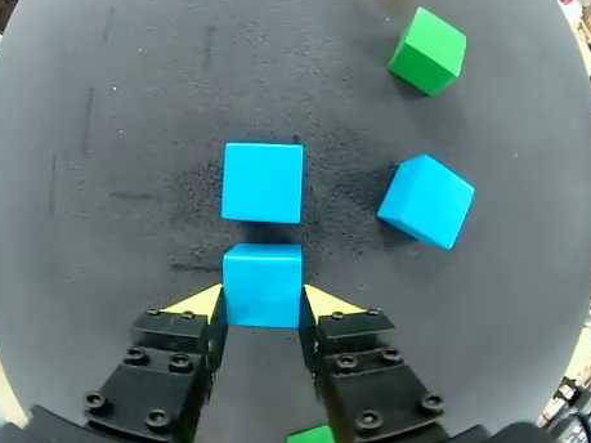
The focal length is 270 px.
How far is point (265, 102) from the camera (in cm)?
13.6
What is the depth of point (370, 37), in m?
0.13
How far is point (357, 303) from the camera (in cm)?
12.7
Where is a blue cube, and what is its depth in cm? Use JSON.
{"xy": [263, 285], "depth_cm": 9.9}
